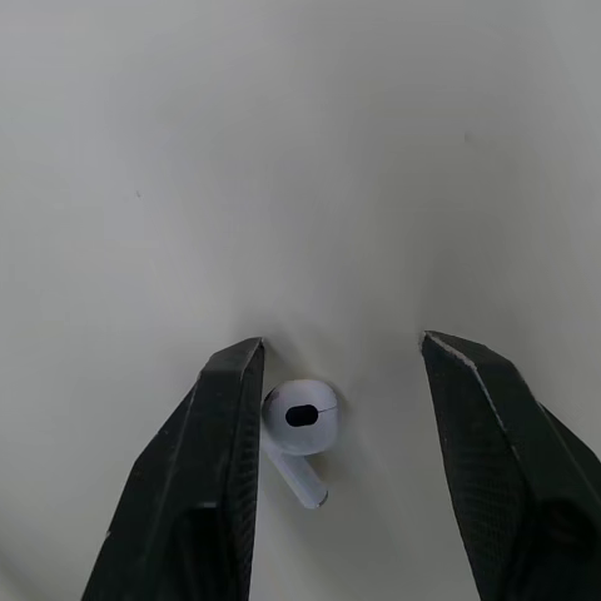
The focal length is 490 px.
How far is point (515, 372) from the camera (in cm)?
7.4
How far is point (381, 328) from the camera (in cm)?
10.5
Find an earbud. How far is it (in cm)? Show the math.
Position in the image: (299, 410)
Edges: (296, 495), (301, 379)
Apparent size = √((301 − 296)² + (495 − 379)²) = 116 px
Physical size ≈ 2.7 cm
Distance = focal length × physical size / apparent size = 490 × 2.7 / 116 = 11.4 cm
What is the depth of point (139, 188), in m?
0.099
